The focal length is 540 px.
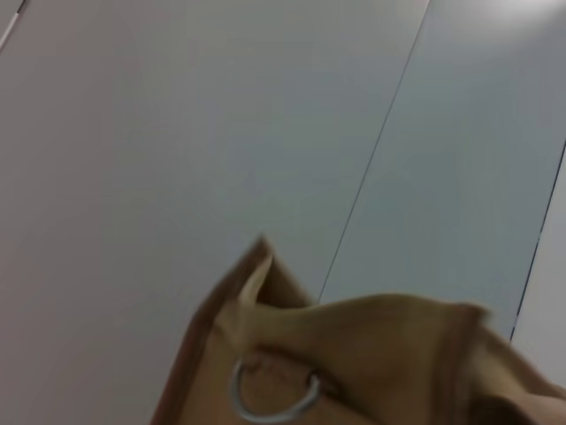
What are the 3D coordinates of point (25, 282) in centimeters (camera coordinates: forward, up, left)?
(42.1, -5.2, 19.5)

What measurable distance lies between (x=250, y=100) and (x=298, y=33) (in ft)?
0.301

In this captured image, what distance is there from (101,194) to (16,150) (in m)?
0.073

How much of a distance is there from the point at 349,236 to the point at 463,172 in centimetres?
22.1

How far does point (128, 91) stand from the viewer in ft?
1.526

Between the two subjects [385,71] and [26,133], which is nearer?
[26,133]

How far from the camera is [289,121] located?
0.568m

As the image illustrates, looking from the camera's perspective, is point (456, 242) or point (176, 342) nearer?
point (176, 342)

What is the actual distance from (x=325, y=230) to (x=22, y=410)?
0.342 m

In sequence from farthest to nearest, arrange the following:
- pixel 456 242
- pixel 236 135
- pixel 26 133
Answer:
pixel 456 242
pixel 236 135
pixel 26 133

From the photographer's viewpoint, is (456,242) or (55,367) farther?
(456,242)

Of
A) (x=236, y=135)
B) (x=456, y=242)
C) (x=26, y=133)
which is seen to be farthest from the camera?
(x=456, y=242)

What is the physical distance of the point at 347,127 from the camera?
24.27 inches

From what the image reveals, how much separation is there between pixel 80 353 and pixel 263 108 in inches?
11.25

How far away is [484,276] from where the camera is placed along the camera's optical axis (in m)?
0.783

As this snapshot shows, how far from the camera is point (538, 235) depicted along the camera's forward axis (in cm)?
86.1

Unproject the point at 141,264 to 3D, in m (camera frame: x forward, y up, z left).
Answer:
(0.483, -0.044, 0.122)

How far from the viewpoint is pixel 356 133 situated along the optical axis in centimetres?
62.7

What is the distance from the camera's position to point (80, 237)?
44.5 cm

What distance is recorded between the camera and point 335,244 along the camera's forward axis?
2.030ft

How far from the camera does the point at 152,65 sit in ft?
1.557

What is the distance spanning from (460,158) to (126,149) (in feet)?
1.520

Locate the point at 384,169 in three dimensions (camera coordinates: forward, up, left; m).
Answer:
(0.656, 0.055, -0.130)
